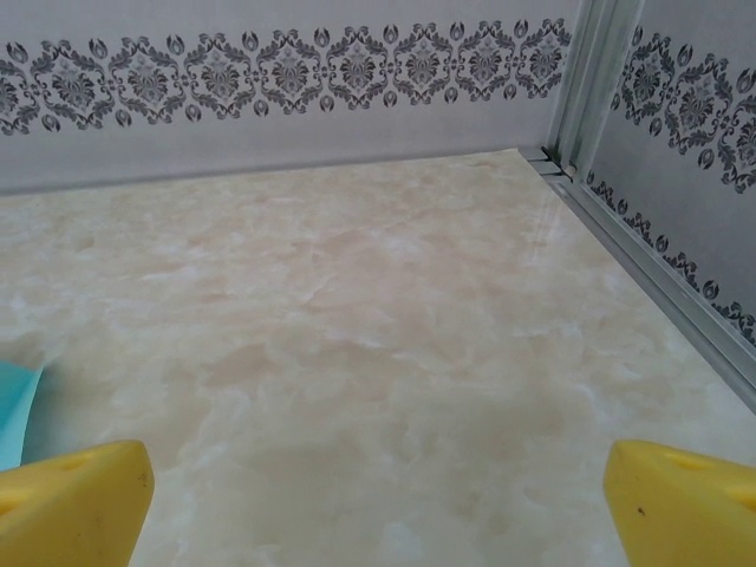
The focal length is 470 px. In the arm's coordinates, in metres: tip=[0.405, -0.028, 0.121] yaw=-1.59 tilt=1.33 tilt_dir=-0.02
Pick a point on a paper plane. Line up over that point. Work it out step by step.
Paper plane: at (17, 408)
Where the gripper would land: below the picture
Offset right in the picture: about -0.165 m
Offset up in the picture: about 0.079 m
Picture right, in the arm's axes = (cos(yaw), sin(yaw)) = (cos(-1.59), sin(-1.59)) = (-0.019, -1.000)
Picture up, in the arm's axes = (-sin(yaw), cos(yaw)) = (1.000, -0.019)
Move = offset right * picture right + offset up * picture up = -0.165 * (-0.019, -1.000) + 0.079 * (1.000, -0.019) = (0.082, 0.163) m
Target = tip + move = (0.405, -0.028) + (0.082, 0.163) = (0.487, 0.135) m
Distance to move = sqrt(0.082^2 + 0.163^2) = 0.182 m
Lined up before the move (within 0.02 m)? 0.182 >= 0.02, so no
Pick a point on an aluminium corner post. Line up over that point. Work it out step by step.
Aluminium corner post: at (582, 82)
Where the gripper would land: below the picture
Offset right in the picture: about 0.172 m
Offset up in the picture: about 0.356 m
Picture right, in the arm's axes = (cos(yaw), sin(yaw)) = (cos(-1.59), sin(-1.59)) = (-0.019, -1.000)
Picture up, in the arm's axes = (-sin(yaw), cos(yaw)) = (1.000, -0.019)
Move = offset right * picture right + offset up * picture up = 0.172 * (-0.019, -1.000) + 0.356 * (1.000, -0.019) = (0.353, -0.179) m
Target = tip + move = (0.405, -0.028) + (0.353, -0.179) = (0.758, -0.207) m
Distance to move = sqrt(0.353^2 + (-0.179)^2) = 0.396 m
Lined up before the move (within 0.02 m)? 0.396 >= 0.02, so no
